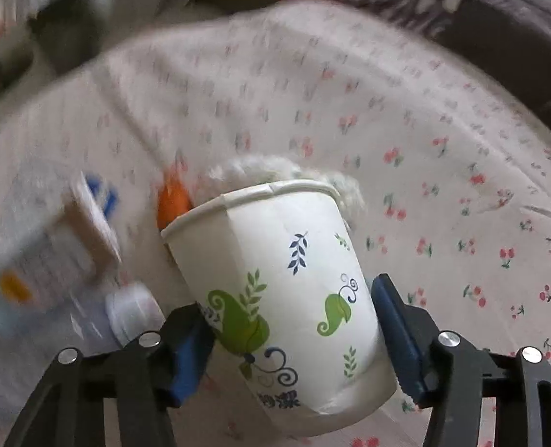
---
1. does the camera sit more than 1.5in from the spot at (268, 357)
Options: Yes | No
Yes
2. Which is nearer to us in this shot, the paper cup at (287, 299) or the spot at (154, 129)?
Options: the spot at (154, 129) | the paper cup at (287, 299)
the paper cup at (287, 299)
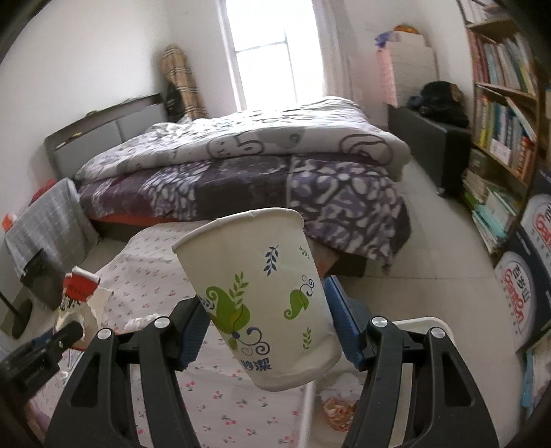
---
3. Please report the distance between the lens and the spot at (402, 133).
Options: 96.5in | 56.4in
56.4in
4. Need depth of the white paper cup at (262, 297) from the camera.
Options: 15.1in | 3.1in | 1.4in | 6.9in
3.1in
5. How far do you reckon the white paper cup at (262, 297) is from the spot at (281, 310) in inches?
0.4in
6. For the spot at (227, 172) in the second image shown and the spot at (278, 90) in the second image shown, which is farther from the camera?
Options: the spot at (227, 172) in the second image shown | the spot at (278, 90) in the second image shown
the spot at (278, 90) in the second image shown
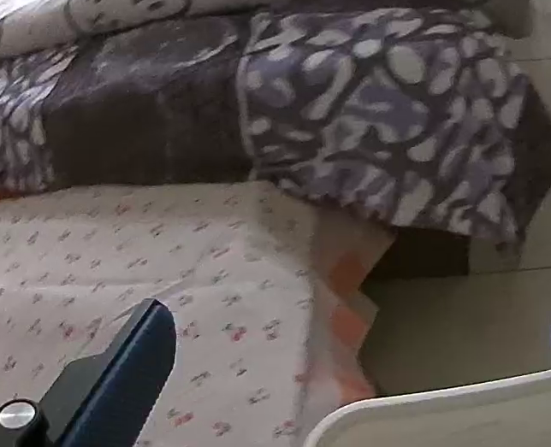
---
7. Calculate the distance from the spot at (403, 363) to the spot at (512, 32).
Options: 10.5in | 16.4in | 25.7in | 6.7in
16.4in
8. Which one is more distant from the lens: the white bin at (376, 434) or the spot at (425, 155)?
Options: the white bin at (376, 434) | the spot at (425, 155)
the spot at (425, 155)
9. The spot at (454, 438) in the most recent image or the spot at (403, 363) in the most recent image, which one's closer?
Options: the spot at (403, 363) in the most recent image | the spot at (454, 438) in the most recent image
the spot at (454, 438) in the most recent image
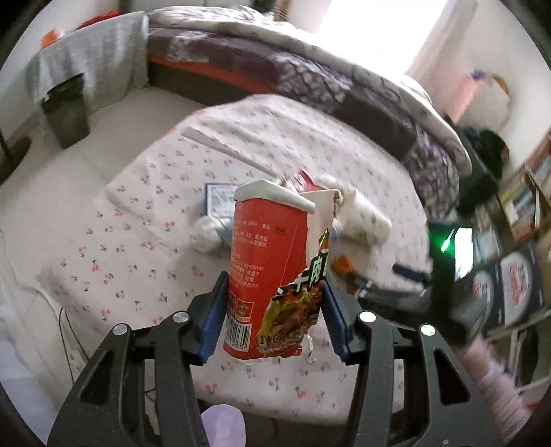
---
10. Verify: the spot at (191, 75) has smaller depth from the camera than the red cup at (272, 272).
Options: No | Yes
No
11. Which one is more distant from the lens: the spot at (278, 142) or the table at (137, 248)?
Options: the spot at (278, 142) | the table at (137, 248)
the spot at (278, 142)
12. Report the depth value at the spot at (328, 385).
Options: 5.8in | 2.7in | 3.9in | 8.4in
8.4in
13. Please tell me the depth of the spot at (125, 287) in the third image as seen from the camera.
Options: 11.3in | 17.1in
17.1in
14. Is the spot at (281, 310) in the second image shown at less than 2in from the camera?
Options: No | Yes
No
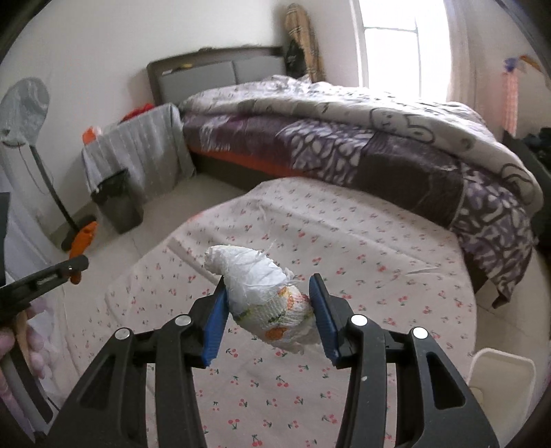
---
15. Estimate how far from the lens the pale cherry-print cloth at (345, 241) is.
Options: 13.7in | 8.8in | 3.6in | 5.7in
13.7in
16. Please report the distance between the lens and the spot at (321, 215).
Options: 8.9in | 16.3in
16.3in
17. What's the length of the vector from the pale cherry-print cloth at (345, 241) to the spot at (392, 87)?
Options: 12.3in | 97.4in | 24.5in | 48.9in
97.4in
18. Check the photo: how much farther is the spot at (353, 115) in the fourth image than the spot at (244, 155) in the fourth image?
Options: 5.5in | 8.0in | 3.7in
8.0in
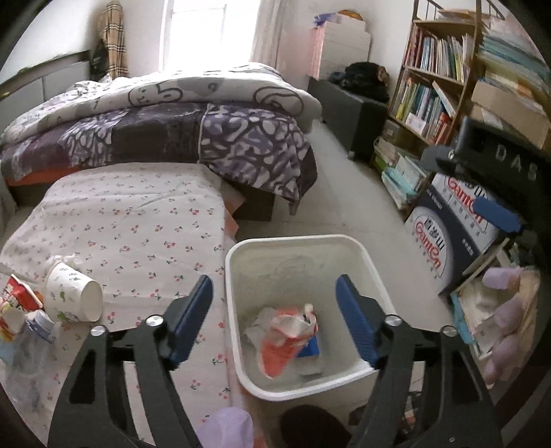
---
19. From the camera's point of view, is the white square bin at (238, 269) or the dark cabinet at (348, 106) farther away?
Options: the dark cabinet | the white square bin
the dark cabinet
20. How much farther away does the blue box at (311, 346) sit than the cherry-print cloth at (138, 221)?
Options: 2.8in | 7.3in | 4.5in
4.5in
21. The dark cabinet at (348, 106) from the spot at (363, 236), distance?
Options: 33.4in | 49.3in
33.4in
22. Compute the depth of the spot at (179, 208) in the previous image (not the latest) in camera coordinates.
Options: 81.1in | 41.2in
41.2in
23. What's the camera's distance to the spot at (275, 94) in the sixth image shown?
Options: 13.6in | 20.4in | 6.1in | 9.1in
20.4in
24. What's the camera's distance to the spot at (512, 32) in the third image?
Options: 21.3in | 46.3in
21.3in
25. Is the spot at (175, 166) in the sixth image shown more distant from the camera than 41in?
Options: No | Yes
No
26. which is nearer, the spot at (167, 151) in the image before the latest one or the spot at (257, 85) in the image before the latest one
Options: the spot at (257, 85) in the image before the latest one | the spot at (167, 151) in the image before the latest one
the spot at (167, 151) in the image before the latest one
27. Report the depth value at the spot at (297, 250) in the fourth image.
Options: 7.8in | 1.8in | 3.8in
3.8in
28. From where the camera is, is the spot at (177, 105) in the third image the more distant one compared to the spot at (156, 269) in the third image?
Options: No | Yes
Yes
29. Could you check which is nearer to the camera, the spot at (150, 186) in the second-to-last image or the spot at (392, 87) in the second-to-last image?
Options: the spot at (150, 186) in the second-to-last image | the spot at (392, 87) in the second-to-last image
the spot at (150, 186) in the second-to-last image
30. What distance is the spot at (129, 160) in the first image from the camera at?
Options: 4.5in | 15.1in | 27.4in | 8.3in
8.3in
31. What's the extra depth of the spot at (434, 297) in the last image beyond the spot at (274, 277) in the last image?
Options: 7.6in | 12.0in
7.6in
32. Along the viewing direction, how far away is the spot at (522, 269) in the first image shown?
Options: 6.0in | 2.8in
6.0in
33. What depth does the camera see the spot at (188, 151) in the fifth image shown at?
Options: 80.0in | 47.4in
47.4in
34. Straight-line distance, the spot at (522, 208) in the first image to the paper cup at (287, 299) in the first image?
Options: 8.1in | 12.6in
8.1in
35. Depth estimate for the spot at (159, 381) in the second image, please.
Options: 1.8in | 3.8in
1.8in
